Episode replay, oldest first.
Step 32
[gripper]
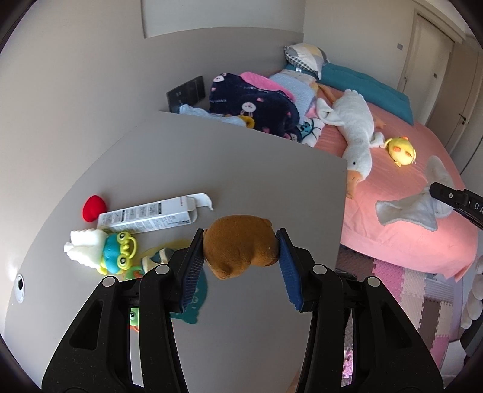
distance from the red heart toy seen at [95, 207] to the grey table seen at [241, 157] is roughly 26.4cm
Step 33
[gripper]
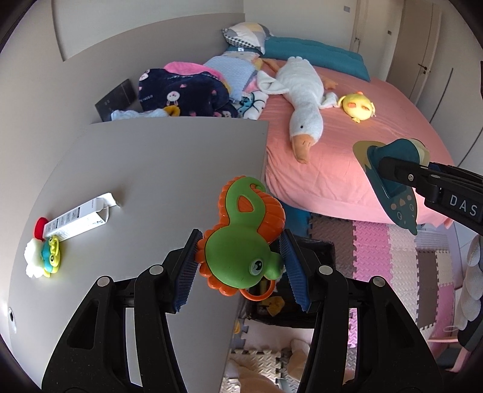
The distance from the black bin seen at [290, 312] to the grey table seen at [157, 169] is 78.9cm.
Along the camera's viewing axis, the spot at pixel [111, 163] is 27.2cm out.
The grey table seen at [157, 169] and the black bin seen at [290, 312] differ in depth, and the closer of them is the grey table.
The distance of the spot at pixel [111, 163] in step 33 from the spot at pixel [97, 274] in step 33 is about 19.6cm.
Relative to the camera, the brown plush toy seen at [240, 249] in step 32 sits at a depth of 9.4cm.
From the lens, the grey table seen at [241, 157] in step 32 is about 32.4cm away.
